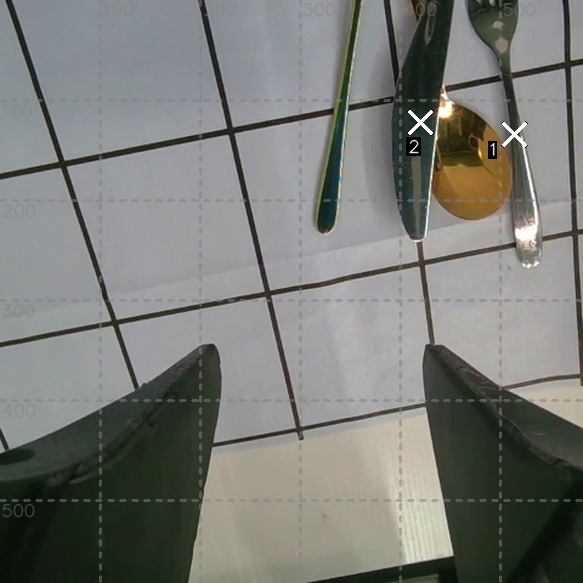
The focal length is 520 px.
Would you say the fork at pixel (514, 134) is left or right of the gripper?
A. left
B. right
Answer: B
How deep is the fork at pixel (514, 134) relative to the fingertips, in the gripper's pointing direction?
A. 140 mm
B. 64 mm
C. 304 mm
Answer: A
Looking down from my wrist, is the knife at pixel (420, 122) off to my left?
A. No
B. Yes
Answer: A
